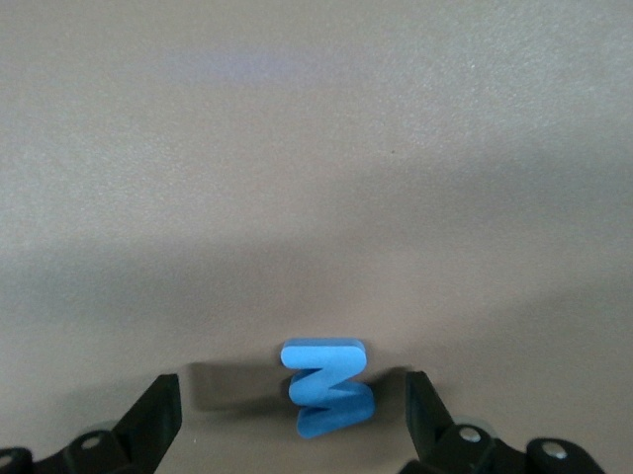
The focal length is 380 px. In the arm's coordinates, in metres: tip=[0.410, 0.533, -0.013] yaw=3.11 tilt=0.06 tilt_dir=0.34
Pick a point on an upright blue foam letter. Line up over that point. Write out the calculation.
Upright blue foam letter: at (326, 388)
Where the gripper would land: (293, 377)
Error right in the image ≈ 0.015 m
Error up in the image ≈ 0.005 m, after correcting for the viewing angle (in raw pixels, the point is below the landing spot)
Image right, in the arm's axes = (cos(yaw), sin(yaw)) = (cos(3.11), sin(3.11)) = (-1.000, 0.032)
Image up, in the arm's axes = (-sin(yaw), cos(yaw)) = (-0.032, -1.000)
Move = error right * image right + error up * image up = 0.015 * (-1.000, 0.032) + 0.005 * (-0.032, -1.000) = (-0.015, -0.005) m
Goal = tip + move = (0.410, 0.533) + (-0.015, -0.005) = (0.395, 0.528) m
Length of the move = sqrt((-0.015)^2 + (-0.005)^2) = 0.016 m
Lined up to begin with (within 0.02 m)? 0.016 < 0.02, so yes
